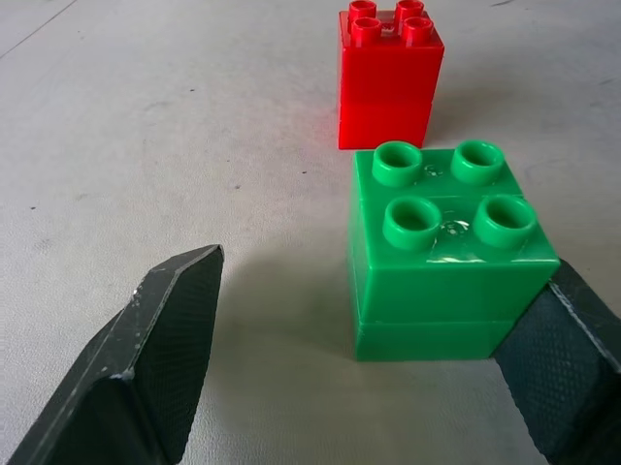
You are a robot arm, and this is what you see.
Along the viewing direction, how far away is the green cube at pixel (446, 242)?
Its depth is about 70 millimetres.
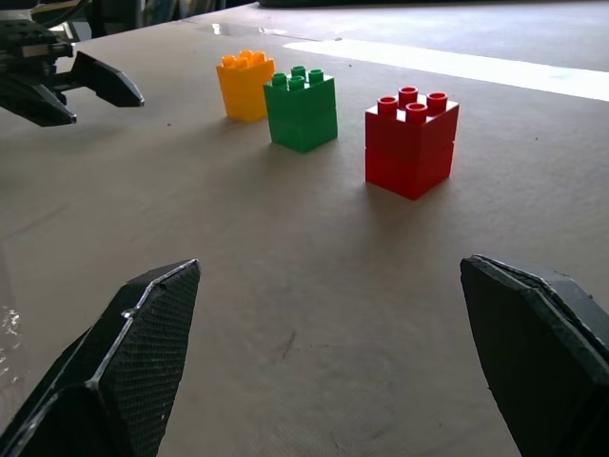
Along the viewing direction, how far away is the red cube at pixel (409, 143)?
Its depth is about 167 millimetres.
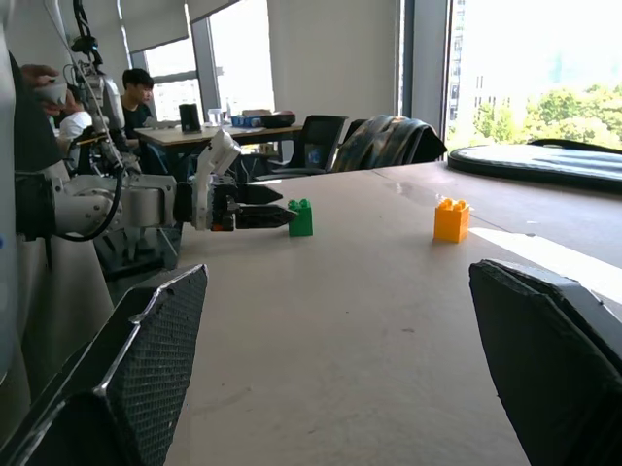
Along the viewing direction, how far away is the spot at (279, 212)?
Its depth is about 467 millimetres.
